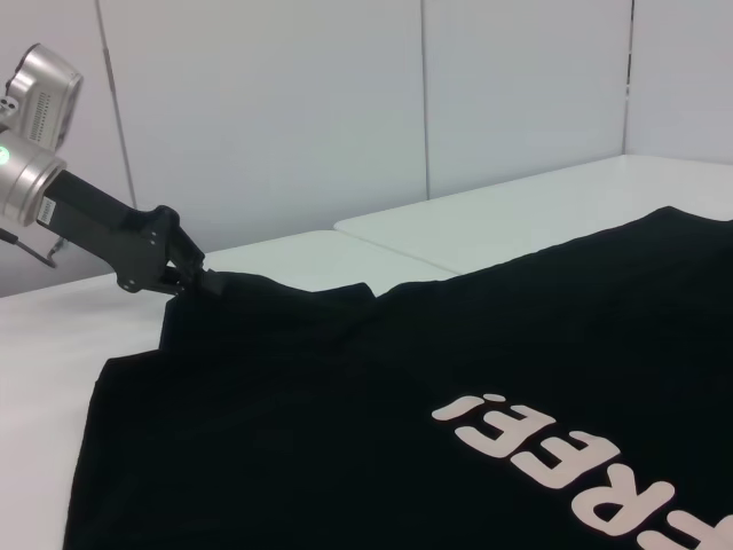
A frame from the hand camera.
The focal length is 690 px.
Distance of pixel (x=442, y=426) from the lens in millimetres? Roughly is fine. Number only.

408

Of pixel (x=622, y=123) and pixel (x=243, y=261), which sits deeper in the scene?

pixel (x=622, y=123)

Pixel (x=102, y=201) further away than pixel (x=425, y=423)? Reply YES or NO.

YES

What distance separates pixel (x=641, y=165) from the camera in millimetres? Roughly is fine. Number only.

1103

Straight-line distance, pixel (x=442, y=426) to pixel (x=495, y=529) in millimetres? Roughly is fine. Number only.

93

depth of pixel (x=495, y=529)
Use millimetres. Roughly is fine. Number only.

321

